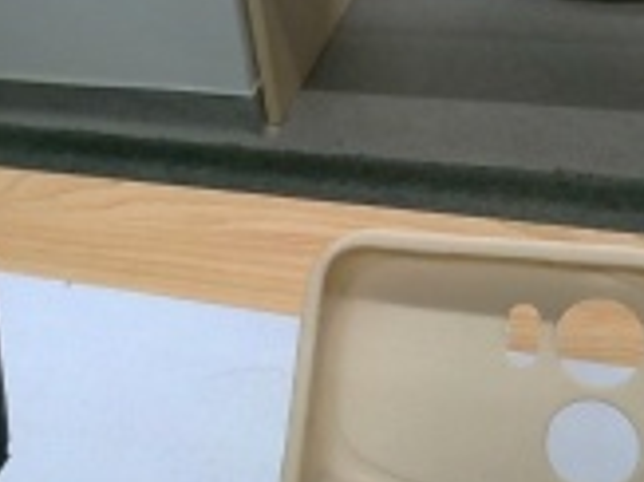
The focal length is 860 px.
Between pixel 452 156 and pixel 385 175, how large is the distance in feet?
0.41

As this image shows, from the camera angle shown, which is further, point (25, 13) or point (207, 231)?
point (25, 13)

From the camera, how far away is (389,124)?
61.27 inches

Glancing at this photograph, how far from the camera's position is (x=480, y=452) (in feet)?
0.59

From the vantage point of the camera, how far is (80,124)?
1.67 meters

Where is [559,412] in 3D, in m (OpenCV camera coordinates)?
(0.049, 0.036, 0.179)

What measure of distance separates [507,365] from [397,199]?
3.985 feet

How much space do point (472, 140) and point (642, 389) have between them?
135.3 centimetres

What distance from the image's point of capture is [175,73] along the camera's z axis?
5.076ft

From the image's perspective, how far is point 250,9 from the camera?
1433mm

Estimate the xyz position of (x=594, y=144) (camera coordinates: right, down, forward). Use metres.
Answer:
(0.460, -0.164, 1.455)

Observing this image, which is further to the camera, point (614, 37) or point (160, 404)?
point (614, 37)

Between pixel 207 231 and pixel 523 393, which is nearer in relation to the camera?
pixel 523 393

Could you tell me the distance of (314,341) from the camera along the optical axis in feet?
0.61

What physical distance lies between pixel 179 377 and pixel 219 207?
0.422 feet

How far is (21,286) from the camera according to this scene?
0.36 m

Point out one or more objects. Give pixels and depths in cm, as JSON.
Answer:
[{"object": "beige phone case", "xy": [491, 460], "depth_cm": 17.8}]

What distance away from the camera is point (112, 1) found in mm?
1484
